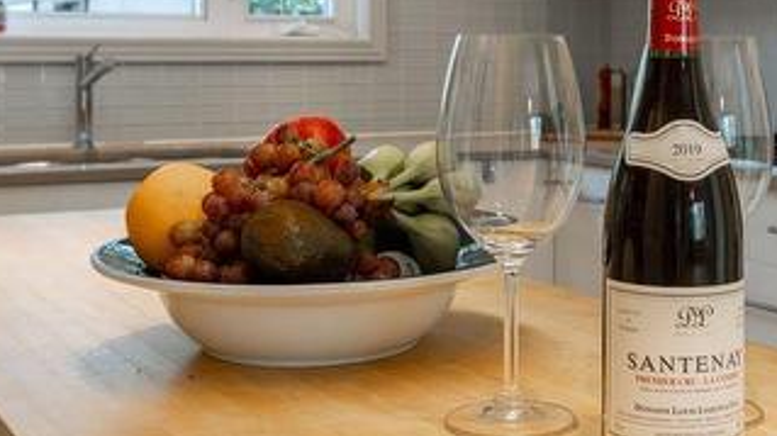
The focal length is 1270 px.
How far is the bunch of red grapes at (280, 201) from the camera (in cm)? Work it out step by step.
Edges: (158, 271), (403, 271)
Actual size ~ 18.3 cm
Apparent size = 403 - 158 = 245 px
Distance from the camera = focal length * actual size / apparent size = 1270 * 18.3 / 245 = 94.9 cm
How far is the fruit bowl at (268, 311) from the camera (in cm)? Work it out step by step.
Edges: (102, 244), (493, 272)
Actual size ~ 29.5 cm
Apparent size = sqrt((493 - 102)**2 + (272 - 244)**2) = 392 px
Distance from the camera = focal length * actual size / apparent size = 1270 * 29.5 / 392 = 95.6 cm
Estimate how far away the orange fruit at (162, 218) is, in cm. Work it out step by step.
Edges: (209, 168), (138, 255)
Actual size ~ 8.8 cm
Apparent size = sqrt((209 - 138)**2 + (255 - 168)**2) = 112 px
Distance from the camera = focal length * actual size / apparent size = 1270 * 8.8 / 112 = 99.8 cm
